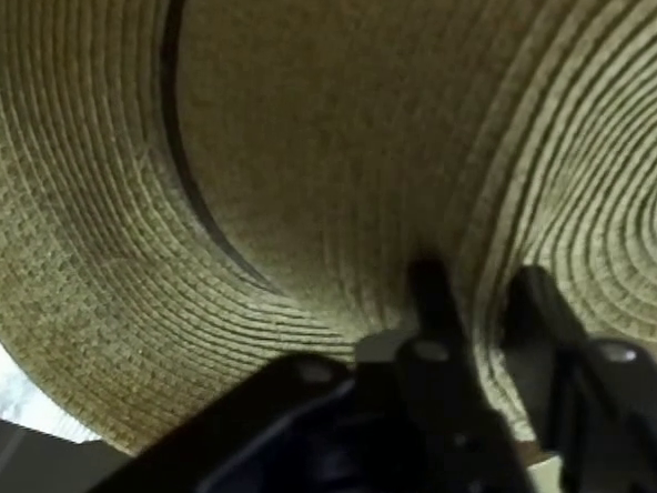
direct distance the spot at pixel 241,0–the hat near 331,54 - 0.021 m
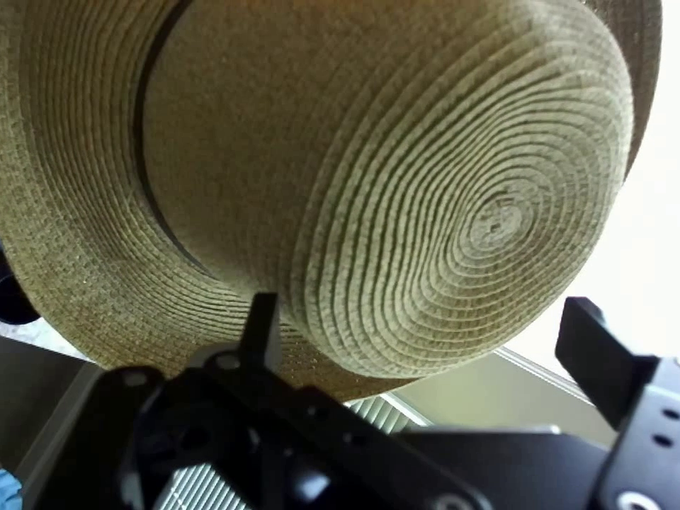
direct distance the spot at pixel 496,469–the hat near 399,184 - 0.082 m
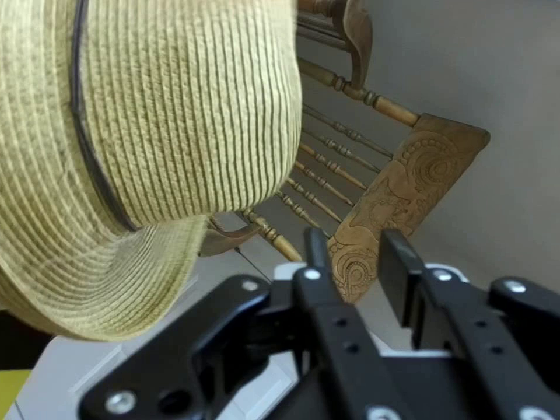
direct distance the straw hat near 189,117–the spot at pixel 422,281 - 0.126 m
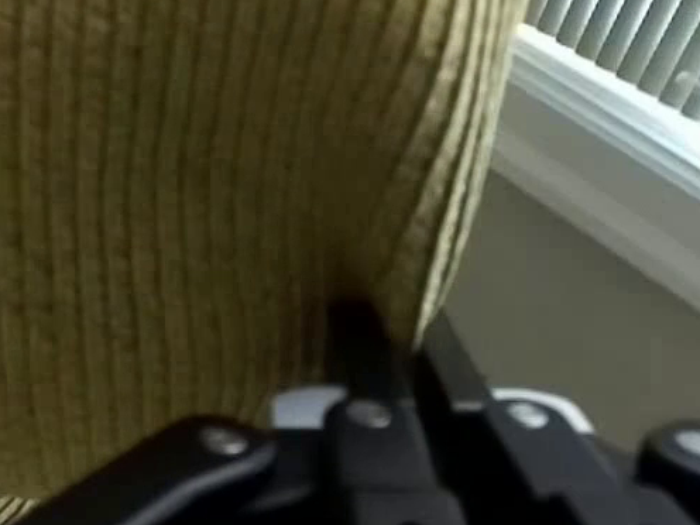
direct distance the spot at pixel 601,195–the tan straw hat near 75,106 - 0.800 m
